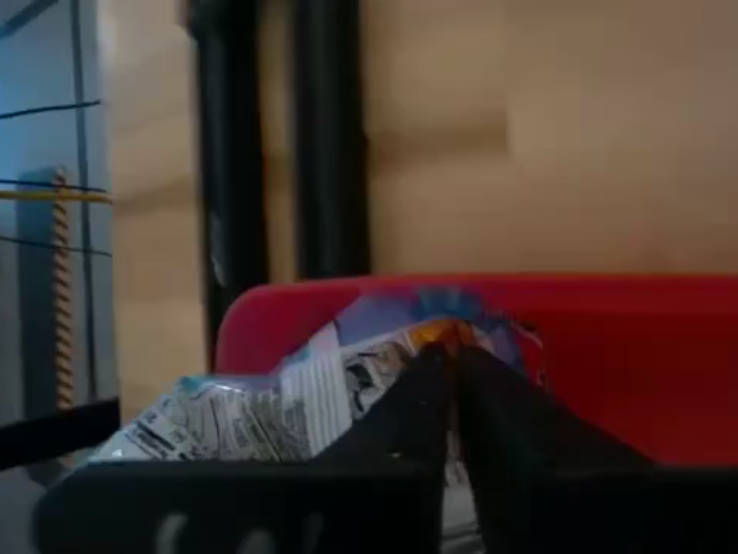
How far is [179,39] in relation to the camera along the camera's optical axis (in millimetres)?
245

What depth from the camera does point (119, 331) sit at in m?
0.29

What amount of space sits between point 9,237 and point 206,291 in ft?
8.71

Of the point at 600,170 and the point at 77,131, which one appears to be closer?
the point at 600,170

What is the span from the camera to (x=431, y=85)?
164 millimetres

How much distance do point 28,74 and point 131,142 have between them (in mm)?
2413

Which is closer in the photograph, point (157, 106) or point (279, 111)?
point (279, 111)

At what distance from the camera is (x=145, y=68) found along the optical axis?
26.3 cm

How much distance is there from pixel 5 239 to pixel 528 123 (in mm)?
2815

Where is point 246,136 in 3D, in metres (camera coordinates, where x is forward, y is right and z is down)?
(0.205, -0.049, -0.057)

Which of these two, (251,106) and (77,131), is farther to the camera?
(77,131)

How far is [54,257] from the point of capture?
7.003 ft

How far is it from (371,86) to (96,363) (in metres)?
2.13

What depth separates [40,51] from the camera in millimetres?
2103

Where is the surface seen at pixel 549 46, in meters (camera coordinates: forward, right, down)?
(0.141, 0.053, -0.067)

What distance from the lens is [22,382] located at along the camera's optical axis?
2280 mm

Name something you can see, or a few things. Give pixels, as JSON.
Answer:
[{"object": "red bin", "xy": [715, 362]}, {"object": "silver-blue noodle pack", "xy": [277, 407]}]

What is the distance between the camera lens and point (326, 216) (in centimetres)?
17.3
